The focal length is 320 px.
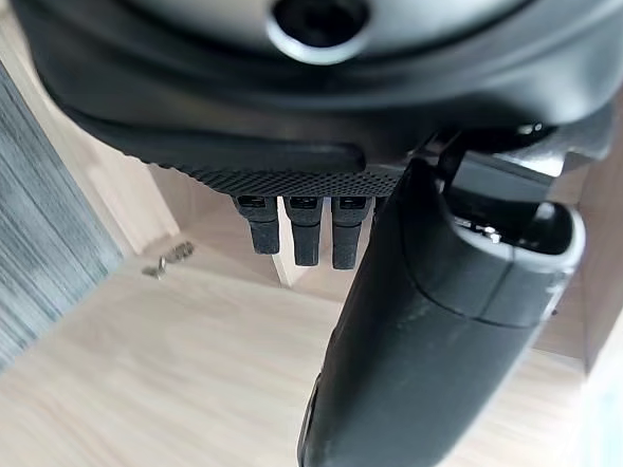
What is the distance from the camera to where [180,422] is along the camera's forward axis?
1.102 feet

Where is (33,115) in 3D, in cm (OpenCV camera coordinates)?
(-43.5, -18.4, 54.4)

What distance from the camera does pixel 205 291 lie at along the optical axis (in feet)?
1.528

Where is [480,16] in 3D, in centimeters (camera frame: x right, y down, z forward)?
(2.2, -2.8, 4.1)

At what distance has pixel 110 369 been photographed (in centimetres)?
41.3

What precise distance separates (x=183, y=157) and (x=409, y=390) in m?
0.066

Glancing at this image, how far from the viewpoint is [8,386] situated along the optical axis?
0.442m

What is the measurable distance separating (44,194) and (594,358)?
31.94 inches

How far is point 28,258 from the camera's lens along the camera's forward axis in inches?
23.21

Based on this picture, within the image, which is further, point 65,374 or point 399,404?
point 65,374

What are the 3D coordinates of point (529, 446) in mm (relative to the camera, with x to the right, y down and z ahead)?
(176, 172, 239)

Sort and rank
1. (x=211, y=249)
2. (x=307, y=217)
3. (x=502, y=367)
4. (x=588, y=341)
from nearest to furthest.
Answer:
(x=502, y=367) < (x=307, y=217) < (x=588, y=341) < (x=211, y=249)

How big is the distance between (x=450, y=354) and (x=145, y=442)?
387 millimetres

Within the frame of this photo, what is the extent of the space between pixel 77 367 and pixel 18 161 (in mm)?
367

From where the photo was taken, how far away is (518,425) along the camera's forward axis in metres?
0.251

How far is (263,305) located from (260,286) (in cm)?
3.4

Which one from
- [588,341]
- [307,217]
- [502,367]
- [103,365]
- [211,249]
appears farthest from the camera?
[211,249]

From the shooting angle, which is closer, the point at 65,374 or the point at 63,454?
the point at 63,454

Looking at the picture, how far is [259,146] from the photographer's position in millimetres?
62

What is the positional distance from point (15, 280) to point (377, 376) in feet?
2.390

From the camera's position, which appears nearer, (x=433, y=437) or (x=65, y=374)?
(x=433, y=437)

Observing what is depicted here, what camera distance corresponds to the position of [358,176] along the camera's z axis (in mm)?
89

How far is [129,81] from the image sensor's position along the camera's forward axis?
0.053m
